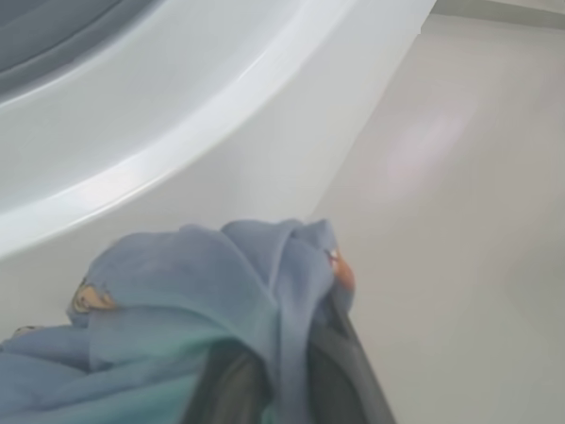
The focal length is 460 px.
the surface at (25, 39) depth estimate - 18 centimetres
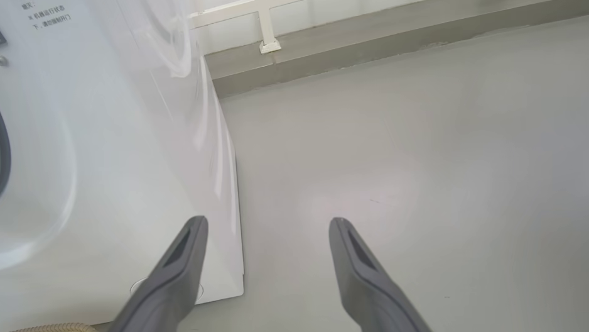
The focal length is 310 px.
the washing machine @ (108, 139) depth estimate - 24 centimetres
